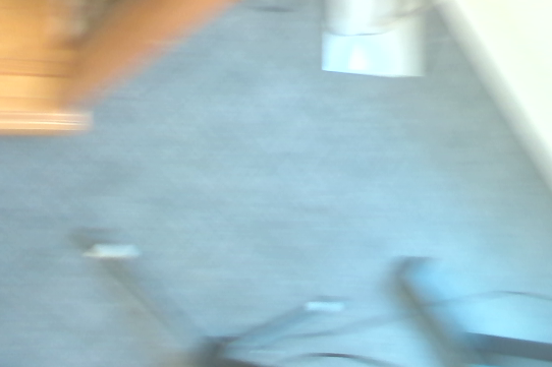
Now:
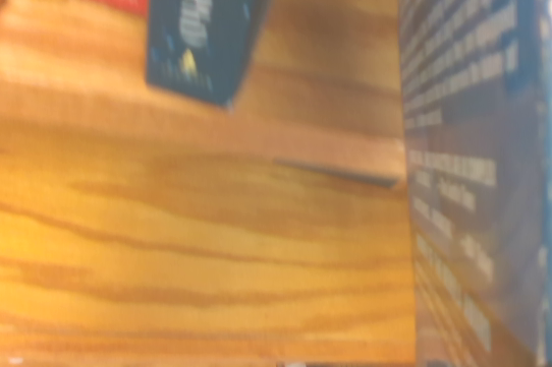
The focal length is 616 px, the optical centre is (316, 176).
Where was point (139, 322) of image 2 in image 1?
out of view
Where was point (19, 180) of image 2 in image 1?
out of view
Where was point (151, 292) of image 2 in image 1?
out of view
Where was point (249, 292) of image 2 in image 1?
out of view
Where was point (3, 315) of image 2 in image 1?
out of view
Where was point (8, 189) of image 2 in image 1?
out of view
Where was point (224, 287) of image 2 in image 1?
out of view
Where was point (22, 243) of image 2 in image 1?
out of view
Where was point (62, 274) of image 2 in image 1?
out of view
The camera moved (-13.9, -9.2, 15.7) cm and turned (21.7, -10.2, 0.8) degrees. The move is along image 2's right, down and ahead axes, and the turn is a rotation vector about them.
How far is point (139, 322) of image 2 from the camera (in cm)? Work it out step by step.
In image 1: out of view, so can't triangulate
Depth by eye ≈ 45.5 cm
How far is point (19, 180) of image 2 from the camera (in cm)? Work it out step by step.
In image 1: out of view, so can't triangulate
Depth by eye ≈ 46.2 cm
